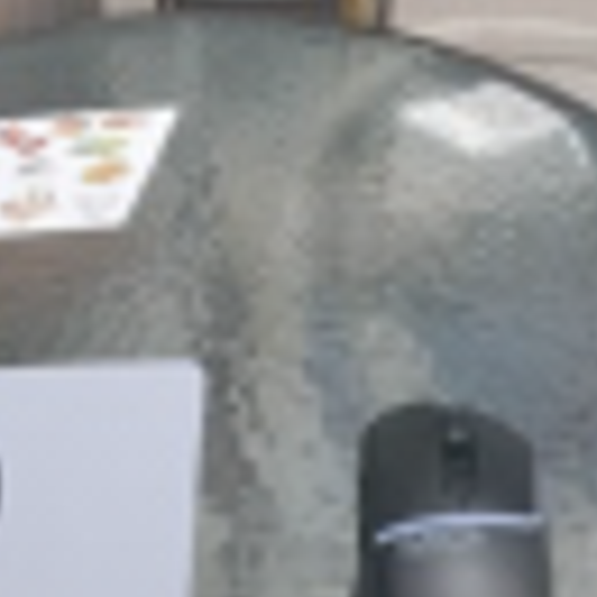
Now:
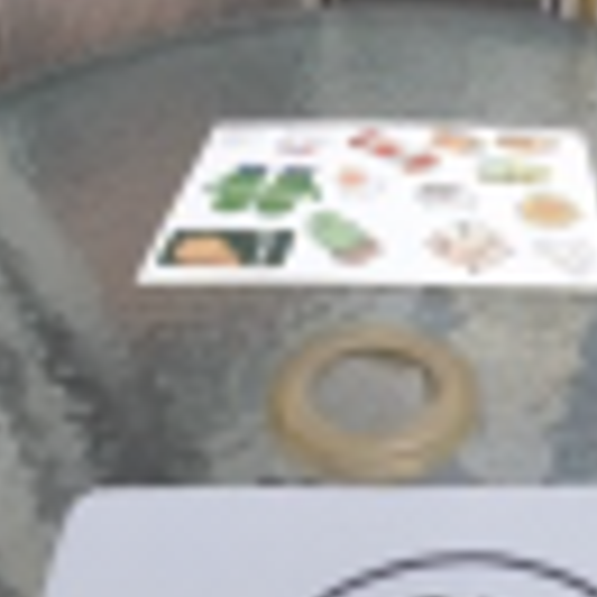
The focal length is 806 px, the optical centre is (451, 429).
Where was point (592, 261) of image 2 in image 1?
[113, 207]
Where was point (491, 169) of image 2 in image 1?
[82, 145]
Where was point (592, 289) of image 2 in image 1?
[99, 228]
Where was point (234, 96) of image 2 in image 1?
out of view
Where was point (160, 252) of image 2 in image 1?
out of view
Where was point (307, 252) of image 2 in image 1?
out of view
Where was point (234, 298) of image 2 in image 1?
out of view
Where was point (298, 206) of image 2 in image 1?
out of view
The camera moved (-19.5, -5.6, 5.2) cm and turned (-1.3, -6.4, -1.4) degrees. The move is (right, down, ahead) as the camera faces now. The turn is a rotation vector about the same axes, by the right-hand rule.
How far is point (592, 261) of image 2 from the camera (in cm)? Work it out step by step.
Same point in image 1: (113, 207)
Lens distortion: too large to triangulate
Estimated depth ~ 35.6 cm
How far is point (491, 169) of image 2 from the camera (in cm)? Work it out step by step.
Same point in image 1: (82, 145)
Lens distortion: too large to triangulate
Estimated depth ~ 40.8 cm
